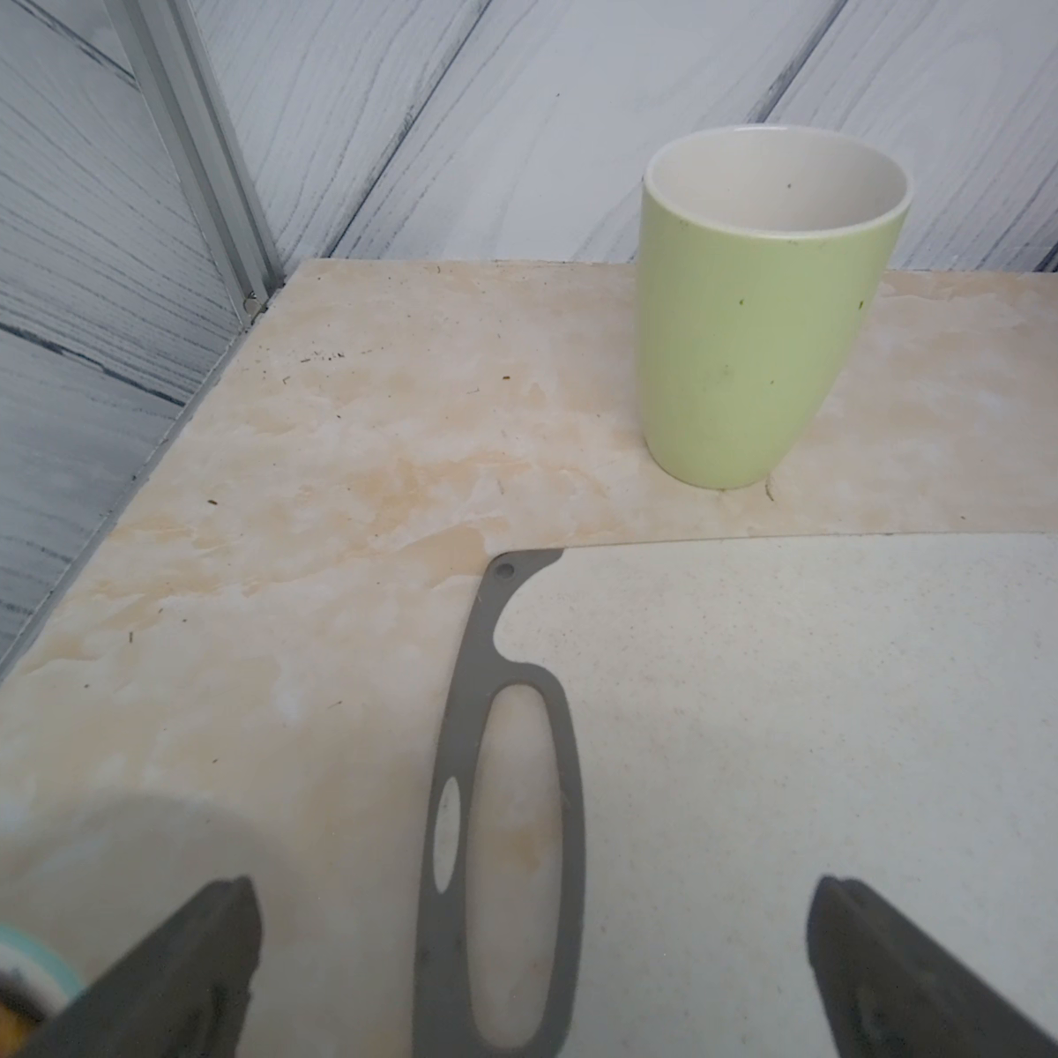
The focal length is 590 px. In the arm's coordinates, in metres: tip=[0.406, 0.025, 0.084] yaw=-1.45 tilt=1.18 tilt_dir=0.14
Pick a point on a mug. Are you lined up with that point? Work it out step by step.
Mug: pixel (773, 207)
Spot straight below the gripper: (523, 960)
Error right in the picture ≈ 0.093 m
Error up in the picture ≈ 0.197 m
Picture right, in the arm's axes = (cos(yaw), sin(yaw)) = (cos(-1.45), sin(-1.45)) = (0.121, -0.993)
Picture up, in the arm's axes = (-sin(yaw), cos(yaw)) = (0.993, 0.121)
Move = error right × picture right + error up × picture up = 0.093 × (0.121, -0.993) + 0.197 × (0.993, 0.121) = (0.207, -0.069) m
New position = tip + move = (0.406, 0.025) + (0.207, -0.069) = (0.613, -0.044) m
Distance to move = √(0.207² + (-0.069)²) = 0.218 m
Lined up (within 0.02 m)? 0.218 ≥ 0.02, so no
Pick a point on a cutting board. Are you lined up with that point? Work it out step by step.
Cutting board: pixel (1026, 729)
Spot straight below the gripper: (523, 960)
Error right in the picture ≈ 0.151 m
Error up in the picture ≈ 0.053 m
Picture right, in the arm's axes = (cos(yaw), sin(yaw)) = (cos(-1.45), sin(-1.45)) = (0.121, -0.993)
Picture up, in the arm's axes = (-sin(yaw), cos(yaw)) = (0.993, 0.121)
Move = error right × picture right + error up × picture up = 0.151 × (0.121, -0.993) + 0.053 × (0.993, 0.121) = (0.071, -0.144) m
New position = tip + move = (0.406, 0.025) + (0.071, -0.144) = (0.477, -0.119) m
Distance to move = √(0.071² + (-0.144)²) = 0.161 m
Lined up (within 0.02 m)? 0.161 ≥ 0.02, so no
